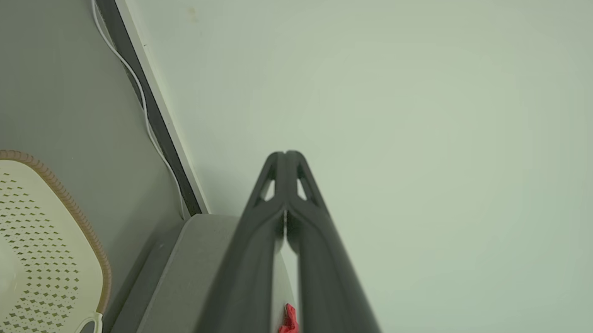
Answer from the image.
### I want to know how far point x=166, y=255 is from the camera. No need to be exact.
Looks like 61 centimetres.

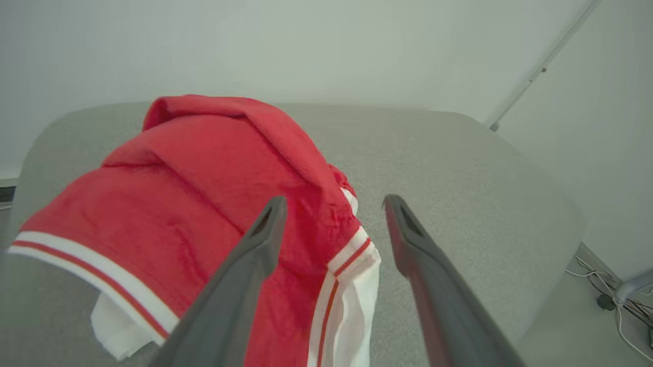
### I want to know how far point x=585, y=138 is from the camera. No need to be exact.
Looks like 70 centimetres.

